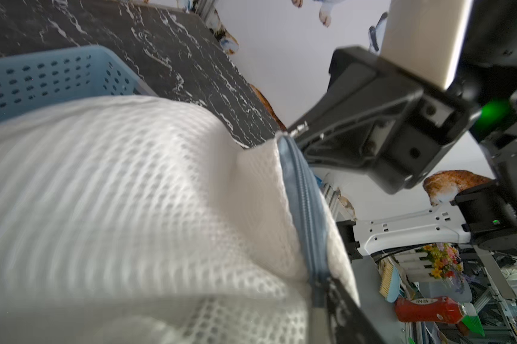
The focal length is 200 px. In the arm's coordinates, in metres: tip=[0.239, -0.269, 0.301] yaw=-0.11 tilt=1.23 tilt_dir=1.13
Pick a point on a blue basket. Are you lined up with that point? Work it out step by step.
Blue basket: pixel (48, 78)
Going straight down, the gripper lands at: (279, 289)
Error right in the image ≈ -0.208 m
Error up in the image ≈ 0.249 m
Image right, in the arm's axes = (cos(yaw), sin(yaw)) = (cos(-0.11), sin(-0.11)) = (0.994, -0.110)
Image up, in the arm's axes = (-sin(yaw), cos(yaw)) = (0.110, 0.994)
Move = error right × image right + error up × image up = -0.208 × (0.994, -0.110) + 0.249 × (0.110, 0.994) = (-0.179, 0.270) m
Target = tip + move = (0.239, -0.269) + (-0.179, 0.270) = (0.060, 0.001) m
Length of the move = √((-0.179)² + 0.270²) = 0.324 m
Lined up (within 0.02 m)? 0.324 ≥ 0.02, so no
